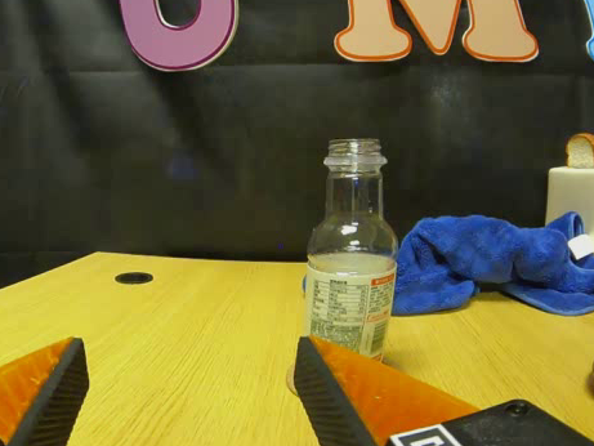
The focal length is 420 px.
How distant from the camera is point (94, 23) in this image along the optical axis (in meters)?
0.560

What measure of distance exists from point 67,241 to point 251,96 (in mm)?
421

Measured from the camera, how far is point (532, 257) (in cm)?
40.5

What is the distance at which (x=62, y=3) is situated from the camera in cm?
54.7

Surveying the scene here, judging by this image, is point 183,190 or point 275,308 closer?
point 275,308

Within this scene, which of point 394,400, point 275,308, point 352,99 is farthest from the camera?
point 352,99

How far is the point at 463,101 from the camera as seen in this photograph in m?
0.572

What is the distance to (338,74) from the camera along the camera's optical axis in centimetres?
57.1

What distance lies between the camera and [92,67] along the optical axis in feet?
1.896

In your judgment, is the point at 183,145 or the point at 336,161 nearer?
the point at 336,161

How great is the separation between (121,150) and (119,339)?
0.393 m

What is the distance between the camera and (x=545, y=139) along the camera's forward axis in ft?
1.888

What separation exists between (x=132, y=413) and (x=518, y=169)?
626mm

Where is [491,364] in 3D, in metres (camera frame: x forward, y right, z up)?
(0.294, 0.164, -0.131)

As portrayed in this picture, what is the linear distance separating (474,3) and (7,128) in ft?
2.786

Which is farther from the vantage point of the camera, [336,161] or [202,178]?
[202,178]

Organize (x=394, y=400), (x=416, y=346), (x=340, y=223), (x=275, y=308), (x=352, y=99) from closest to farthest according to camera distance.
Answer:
(x=394, y=400) → (x=340, y=223) → (x=416, y=346) → (x=275, y=308) → (x=352, y=99)

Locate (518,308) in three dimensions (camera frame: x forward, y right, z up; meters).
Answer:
(0.402, 0.249, -0.111)

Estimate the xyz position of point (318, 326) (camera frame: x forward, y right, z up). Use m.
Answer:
(0.268, 0.017, -0.078)

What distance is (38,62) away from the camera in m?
0.575

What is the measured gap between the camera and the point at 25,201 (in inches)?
24.35

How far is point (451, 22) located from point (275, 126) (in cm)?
33.9

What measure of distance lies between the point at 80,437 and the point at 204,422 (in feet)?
0.248
